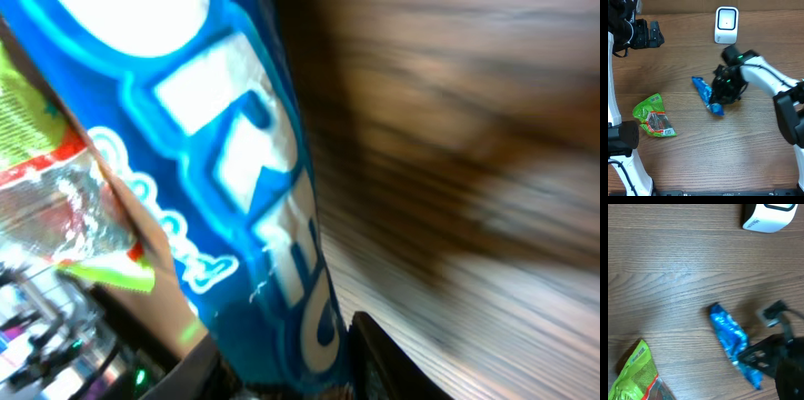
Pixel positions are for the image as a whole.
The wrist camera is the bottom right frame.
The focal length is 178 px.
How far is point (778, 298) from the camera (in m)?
0.43
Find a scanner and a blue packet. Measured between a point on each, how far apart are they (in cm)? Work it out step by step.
Scanner: at (769, 215), depth: about 34.3 cm
Blue packet: at (734, 343), depth: about 37.1 cm
Gap across the image: about 26.4 cm
Depth gap = 37.1 - 34.3 = 2.8 cm
Total distance = sqrt(gap across the image^2 + depth gap^2) = sqrt(26.4^2 + 2.8^2) = 26.5 cm
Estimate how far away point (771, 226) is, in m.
0.37
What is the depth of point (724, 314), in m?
0.37
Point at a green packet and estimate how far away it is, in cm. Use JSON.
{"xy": [639, 379], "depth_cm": 31.3}
